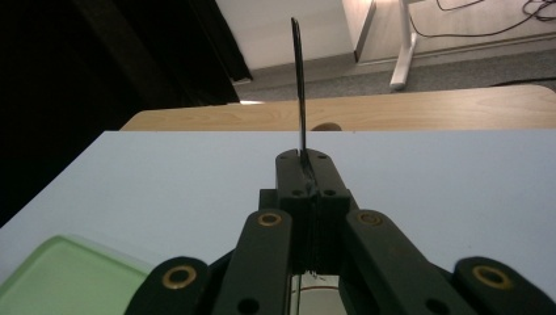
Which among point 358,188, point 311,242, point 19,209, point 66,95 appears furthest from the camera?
point 66,95

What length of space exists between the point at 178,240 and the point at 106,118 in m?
1.27

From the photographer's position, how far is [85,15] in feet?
4.13

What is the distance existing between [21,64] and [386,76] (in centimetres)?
160.8

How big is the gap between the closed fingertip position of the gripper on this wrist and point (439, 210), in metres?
0.20

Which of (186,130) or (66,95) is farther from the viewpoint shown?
(66,95)

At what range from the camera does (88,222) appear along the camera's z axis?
0.44 metres

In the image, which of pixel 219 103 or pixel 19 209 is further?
pixel 219 103

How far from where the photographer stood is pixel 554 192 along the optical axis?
0.23 m

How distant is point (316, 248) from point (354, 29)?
182.3cm

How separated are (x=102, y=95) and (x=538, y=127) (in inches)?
60.54

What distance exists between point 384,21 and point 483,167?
1982 millimetres

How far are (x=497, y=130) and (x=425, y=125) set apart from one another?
3.01 inches

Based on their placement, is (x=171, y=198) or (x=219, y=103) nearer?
(x=171, y=198)

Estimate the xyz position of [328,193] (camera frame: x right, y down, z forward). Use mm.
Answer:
(15, 11, 84)

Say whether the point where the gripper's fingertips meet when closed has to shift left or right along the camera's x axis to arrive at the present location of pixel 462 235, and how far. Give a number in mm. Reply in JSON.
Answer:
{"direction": "right", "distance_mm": 140}

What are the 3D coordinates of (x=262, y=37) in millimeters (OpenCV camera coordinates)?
(-93, -765, 1819)

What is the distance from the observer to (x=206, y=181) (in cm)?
39.6

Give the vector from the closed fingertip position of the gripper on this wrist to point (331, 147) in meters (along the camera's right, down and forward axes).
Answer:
(0.057, -0.018, 0.237)

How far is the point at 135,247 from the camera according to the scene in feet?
1.17

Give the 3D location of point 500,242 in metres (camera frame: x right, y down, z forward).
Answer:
(0.170, 0.065, 0.216)

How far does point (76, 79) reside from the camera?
4.075 feet

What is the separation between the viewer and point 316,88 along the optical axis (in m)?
1.68

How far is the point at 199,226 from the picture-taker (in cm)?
34.1

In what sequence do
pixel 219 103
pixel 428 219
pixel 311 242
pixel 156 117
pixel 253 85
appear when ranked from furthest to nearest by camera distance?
pixel 253 85 → pixel 219 103 → pixel 156 117 → pixel 428 219 → pixel 311 242

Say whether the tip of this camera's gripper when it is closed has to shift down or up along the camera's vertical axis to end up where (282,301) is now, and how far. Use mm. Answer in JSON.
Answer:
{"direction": "down", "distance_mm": 18}

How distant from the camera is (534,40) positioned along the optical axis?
1304mm
